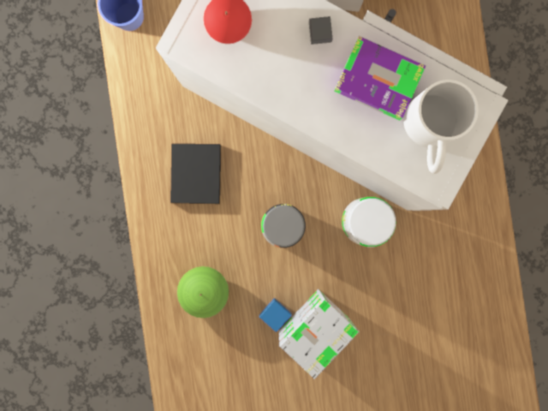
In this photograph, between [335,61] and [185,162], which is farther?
[185,162]

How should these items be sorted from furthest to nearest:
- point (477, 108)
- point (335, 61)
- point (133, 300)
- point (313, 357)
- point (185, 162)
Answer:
point (133, 300), point (185, 162), point (313, 357), point (335, 61), point (477, 108)

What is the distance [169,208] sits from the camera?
1.35m

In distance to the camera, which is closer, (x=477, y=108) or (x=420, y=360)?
(x=477, y=108)

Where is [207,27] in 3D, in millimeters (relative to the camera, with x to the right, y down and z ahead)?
(-81, -218, 1037)

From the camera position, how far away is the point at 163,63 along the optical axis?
1.35 m

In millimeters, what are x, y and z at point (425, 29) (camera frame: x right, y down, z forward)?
(241, -281, 1351)

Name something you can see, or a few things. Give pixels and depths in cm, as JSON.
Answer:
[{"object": "cube", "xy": [275, 314], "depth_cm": 131.0}, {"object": "block", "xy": [320, 30], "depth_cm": 105.6}]

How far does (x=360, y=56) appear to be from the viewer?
3.443 feet

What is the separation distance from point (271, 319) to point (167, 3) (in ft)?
1.73

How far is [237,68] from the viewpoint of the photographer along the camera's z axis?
1.08 m

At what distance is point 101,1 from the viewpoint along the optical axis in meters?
1.28

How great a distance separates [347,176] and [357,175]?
0.334 ft

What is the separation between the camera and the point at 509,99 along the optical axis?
203.8cm

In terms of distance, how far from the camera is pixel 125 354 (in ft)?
6.66

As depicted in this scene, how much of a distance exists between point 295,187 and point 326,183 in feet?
0.16

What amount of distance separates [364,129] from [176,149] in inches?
14.40

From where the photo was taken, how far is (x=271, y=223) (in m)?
1.20
